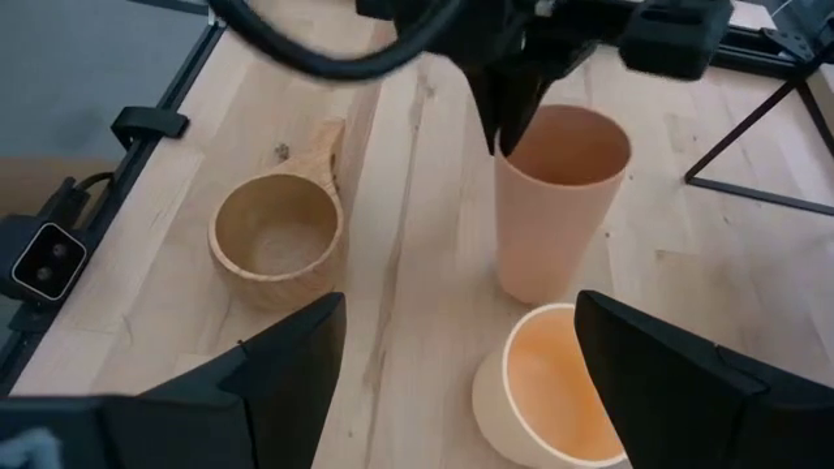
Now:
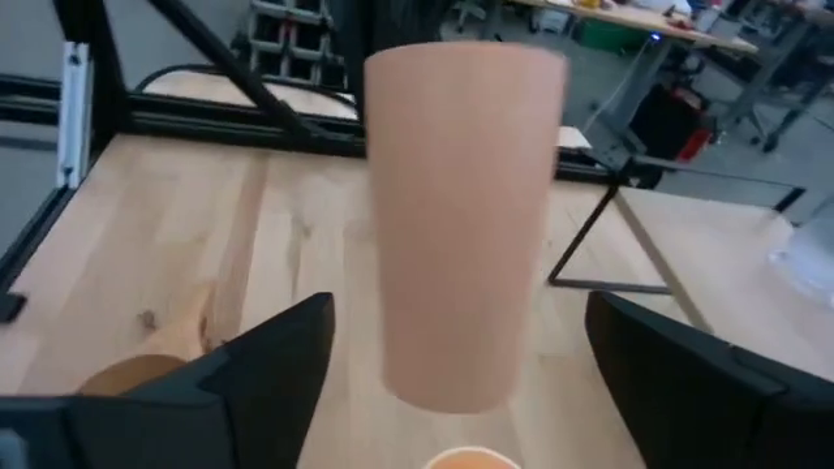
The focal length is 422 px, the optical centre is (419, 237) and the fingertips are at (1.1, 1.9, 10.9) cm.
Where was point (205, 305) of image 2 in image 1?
[335, 142]
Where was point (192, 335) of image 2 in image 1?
[323, 165]
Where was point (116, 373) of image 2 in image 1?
[260, 185]
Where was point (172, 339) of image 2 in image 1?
[306, 164]
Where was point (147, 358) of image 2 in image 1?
[285, 177]
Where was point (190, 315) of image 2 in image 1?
[322, 148]
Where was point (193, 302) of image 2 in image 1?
[325, 137]
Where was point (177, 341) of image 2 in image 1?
[310, 167]
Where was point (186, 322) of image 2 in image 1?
[318, 153]
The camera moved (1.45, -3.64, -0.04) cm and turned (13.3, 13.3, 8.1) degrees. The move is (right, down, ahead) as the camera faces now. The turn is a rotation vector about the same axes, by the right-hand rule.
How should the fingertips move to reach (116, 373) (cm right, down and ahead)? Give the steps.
Same point in image 1: (260, 185)
Lens distortion: small
Corrected for the turn = (260, 185) rotated by (-13.3, -13.3, -8.1) degrees = (134, 317)
Shift in y = 317 - 373 = -56 px
Pixels from centre = 317 - 237 = 80 px
Depth = (focal length × move down - pixels from centre × move ahead) / shift = (422 × (-3.64) - 80 × (-0.04)) / (-56) = (-1536.08 - (-3.2)) / (-56) = -1532.88 / (-56) = 27.4 cm
Right of the camera ≈ -19.9 cm
Down from the camera ≈ 9.0 cm
From the fingertips = (right, down, depth) - fingertips = (-19.9, 9.0, 27.4) - (1.1, 1.9, 10.9) = (-21.0, 7.1, 16.5) cm
Between the fingers? no
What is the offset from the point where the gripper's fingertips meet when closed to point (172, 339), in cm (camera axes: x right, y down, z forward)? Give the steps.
Same point in image 1: (306, 164)
Lens distortion: small
Corrected for the turn = (306, 164) rotated by (-13.3, -13.3, -8.1) degrees = (190, 286)
Shift in y = 286 - 339 = -53 px
Pixels from centre = 286 - 237 = 49 px
Depth = (focal length × move down - pixels from centre × move ahead) / shift = (422 × (-3.64) - 49 × (-0.04)) / (-53) = (-1536.08 - (-1.96)) / (-53) = -1534.12 / (-53) = 28.9 cm
Right of the camera ≈ -17.1 cm
Down from the camera ≈ 7.1 cm
From the fingertips = (right, down, depth) - fingertips = (-17.1, 7.1, 28.9) - (1.1, 1.9, 10.9) = (-18.2, 5.2, 18.0) cm
Between the fingers? no
